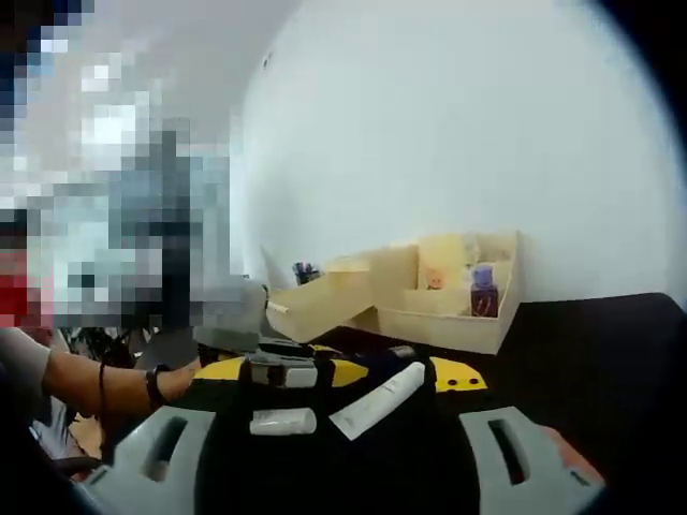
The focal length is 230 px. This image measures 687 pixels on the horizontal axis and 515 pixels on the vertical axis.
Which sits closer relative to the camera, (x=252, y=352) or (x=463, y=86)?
(x=252, y=352)

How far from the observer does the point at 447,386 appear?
7.5cm

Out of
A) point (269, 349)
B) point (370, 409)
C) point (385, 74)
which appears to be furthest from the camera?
point (385, 74)

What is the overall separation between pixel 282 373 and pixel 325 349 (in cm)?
9.2

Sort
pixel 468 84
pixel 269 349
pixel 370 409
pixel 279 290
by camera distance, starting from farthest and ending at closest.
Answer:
1. pixel 279 290
2. pixel 468 84
3. pixel 269 349
4. pixel 370 409

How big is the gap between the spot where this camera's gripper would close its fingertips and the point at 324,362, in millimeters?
100

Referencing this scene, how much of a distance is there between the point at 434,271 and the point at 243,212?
1.68m

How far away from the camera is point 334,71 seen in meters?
0.63

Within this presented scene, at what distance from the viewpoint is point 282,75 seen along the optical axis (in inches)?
36.05

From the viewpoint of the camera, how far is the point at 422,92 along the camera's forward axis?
42.6cm

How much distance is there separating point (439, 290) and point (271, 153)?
114.0 centimetres

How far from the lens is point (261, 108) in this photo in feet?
3.85

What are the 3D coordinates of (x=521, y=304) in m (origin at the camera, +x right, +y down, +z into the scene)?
(0.359, 0.095, 0.342)

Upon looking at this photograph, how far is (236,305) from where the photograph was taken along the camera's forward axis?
0.597 feet

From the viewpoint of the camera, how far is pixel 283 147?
100.2 cm

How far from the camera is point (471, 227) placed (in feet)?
1.39

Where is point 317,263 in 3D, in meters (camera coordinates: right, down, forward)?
(-0.102, 0.027, 0.940)

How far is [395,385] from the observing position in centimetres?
20.2

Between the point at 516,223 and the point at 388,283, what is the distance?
288mm

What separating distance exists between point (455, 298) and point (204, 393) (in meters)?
0.36

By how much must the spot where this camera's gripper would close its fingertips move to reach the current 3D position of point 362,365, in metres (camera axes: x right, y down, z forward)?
(0.011, 0.065, 0.103)

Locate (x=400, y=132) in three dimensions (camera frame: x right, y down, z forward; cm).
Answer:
(15.2, -32.0, 50.7)

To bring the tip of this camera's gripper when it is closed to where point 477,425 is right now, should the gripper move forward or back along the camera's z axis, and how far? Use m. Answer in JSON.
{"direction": "back", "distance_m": 0.080}

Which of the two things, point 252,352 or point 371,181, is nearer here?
point 252,352

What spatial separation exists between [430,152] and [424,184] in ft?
0.26

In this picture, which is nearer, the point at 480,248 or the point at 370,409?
the point at 370,409

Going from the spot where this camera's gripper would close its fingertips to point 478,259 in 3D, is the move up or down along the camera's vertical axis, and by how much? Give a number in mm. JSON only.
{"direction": "up", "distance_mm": 51}
